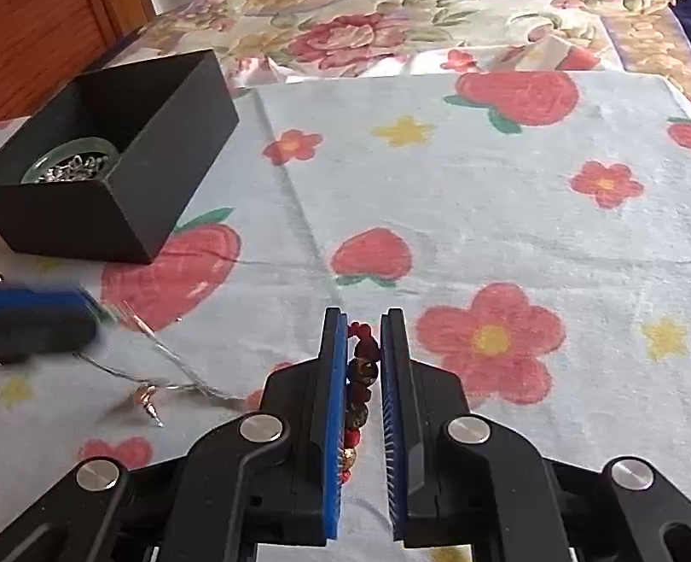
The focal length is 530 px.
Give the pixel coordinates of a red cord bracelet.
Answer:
(363,366)

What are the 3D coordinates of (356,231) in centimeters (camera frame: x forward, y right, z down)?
(24.2, 0.5, -2.3)

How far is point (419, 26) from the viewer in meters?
1.027

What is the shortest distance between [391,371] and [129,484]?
2.07 inches

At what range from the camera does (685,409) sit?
5.88 inches

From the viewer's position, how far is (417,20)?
1.050 m

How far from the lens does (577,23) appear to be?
0.912 m

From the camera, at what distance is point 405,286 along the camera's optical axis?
215 mm

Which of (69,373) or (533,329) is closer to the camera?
(533,329)

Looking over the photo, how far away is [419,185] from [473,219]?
37 millimetres

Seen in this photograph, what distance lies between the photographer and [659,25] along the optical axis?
0.841 meters

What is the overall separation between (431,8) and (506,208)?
40.71 inches

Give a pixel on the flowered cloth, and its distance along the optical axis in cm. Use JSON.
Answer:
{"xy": [537, 219], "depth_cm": 22.2}

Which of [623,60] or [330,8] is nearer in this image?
[623,60]

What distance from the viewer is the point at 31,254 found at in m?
0.288

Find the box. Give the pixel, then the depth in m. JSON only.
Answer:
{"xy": [84, 219], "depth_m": 0.240}

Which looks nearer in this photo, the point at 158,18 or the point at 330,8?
the point at 330,8

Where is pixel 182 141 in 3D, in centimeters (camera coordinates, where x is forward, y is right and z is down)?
(27.2, -9.0, -7.4)

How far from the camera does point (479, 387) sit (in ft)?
0.584

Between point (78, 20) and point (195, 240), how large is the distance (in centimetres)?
127.7
